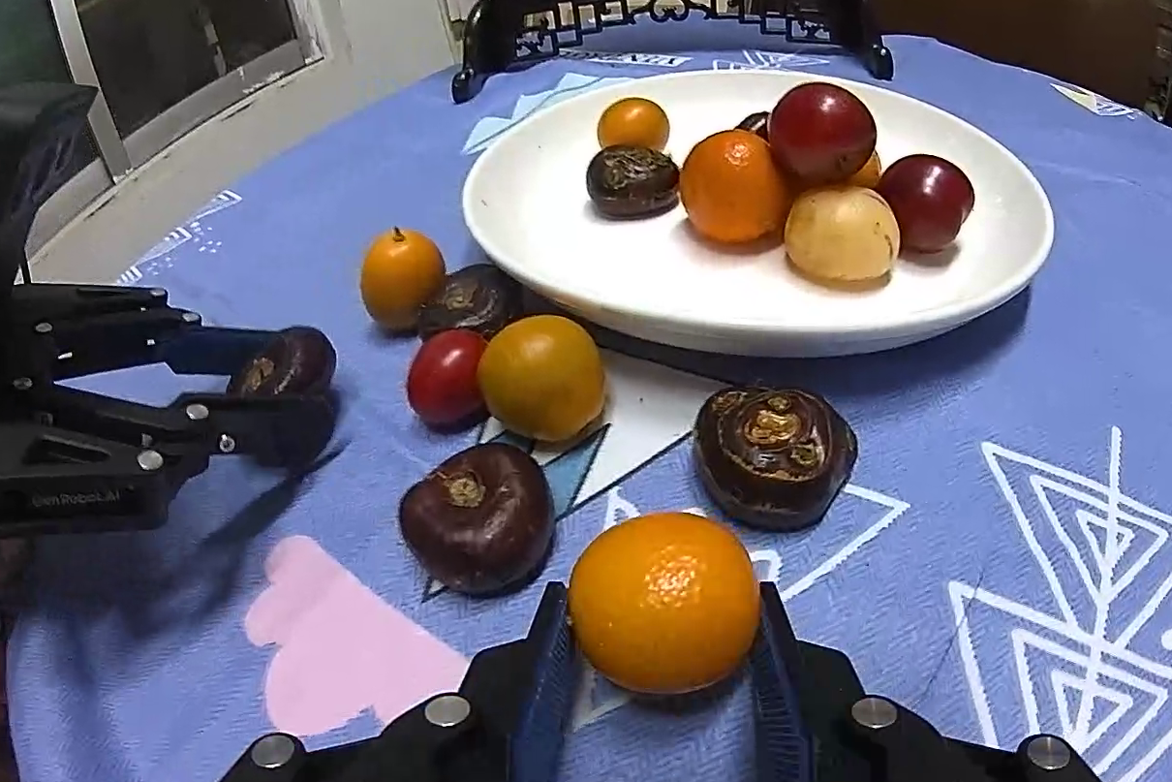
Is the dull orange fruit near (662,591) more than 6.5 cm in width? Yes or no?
No.
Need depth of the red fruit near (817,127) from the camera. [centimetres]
17.6
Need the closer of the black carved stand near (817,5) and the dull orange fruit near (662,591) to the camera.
dull orange fruit
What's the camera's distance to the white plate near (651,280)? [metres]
0.217
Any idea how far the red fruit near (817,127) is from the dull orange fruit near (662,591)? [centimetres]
16.2
